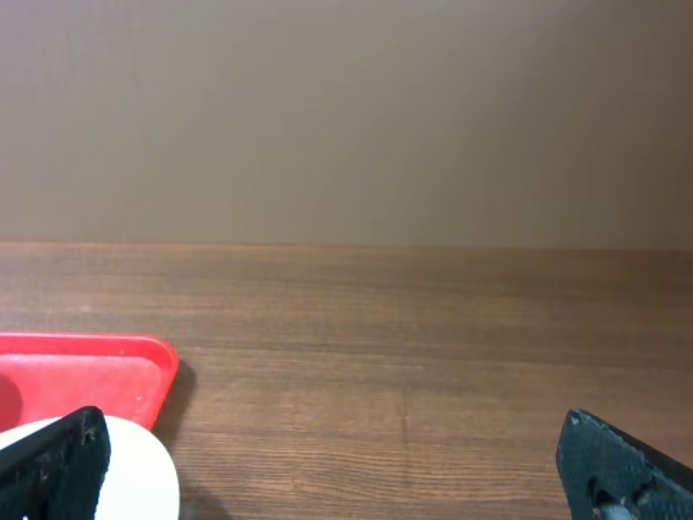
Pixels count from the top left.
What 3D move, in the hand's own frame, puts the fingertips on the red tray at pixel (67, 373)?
21.9 centimeters left; 17.2 centimeters down; 23.3 centimeters forward
